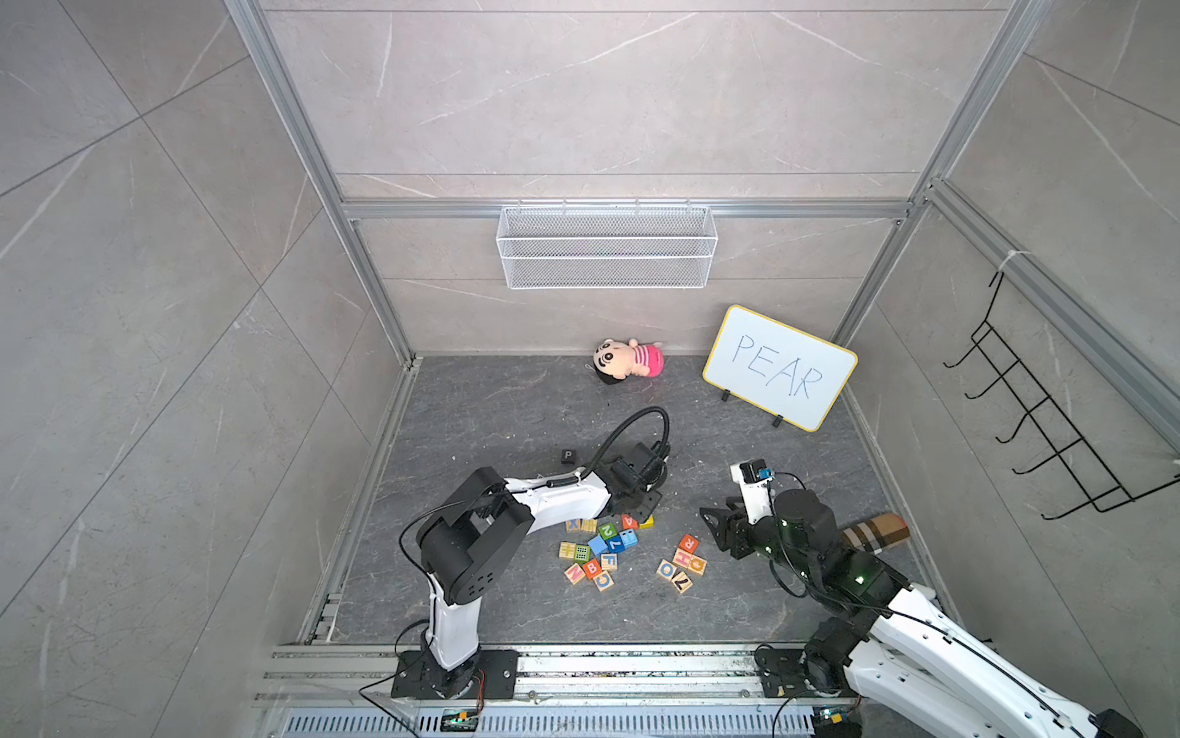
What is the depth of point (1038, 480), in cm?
71.0
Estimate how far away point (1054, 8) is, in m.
0.678
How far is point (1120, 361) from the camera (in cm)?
56.7
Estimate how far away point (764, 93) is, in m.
0.786
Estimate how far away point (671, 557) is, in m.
0.874
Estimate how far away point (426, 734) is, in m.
0.711
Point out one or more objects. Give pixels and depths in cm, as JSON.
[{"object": "wooden 7 block", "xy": [681, 582], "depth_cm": 83.7}, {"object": "black wire hook rack", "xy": [1078, 460], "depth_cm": 65.5}, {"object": "wooden N block", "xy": [576, 573], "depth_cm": 84.9}, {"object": "whiteboard with yellow frame", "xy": [798, 376], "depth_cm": 102.5}, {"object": "white wire mesh basket", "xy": [665, 253], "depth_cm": 95.5}]
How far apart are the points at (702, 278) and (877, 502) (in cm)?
60.9
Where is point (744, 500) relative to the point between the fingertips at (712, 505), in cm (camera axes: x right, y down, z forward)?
2.5, -3.0, -9.5
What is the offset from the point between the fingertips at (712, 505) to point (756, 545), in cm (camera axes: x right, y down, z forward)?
3.9, 3.2, -10.9
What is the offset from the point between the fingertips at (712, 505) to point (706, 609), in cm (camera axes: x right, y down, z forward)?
0.0, 20.3, 4.3
